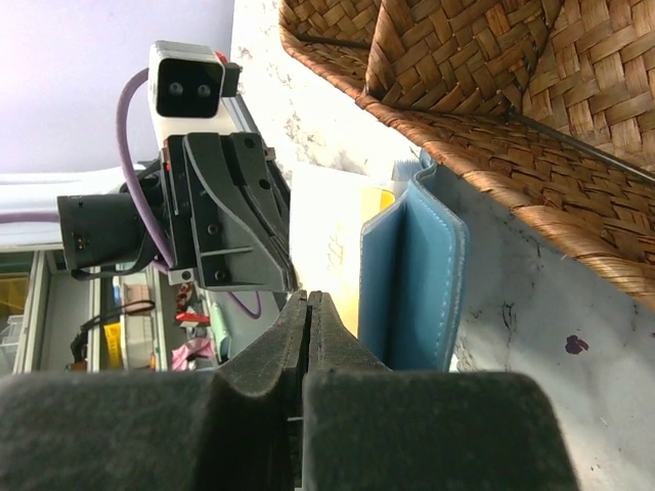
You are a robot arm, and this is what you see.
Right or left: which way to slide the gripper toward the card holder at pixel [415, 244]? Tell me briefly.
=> Right, that's it.
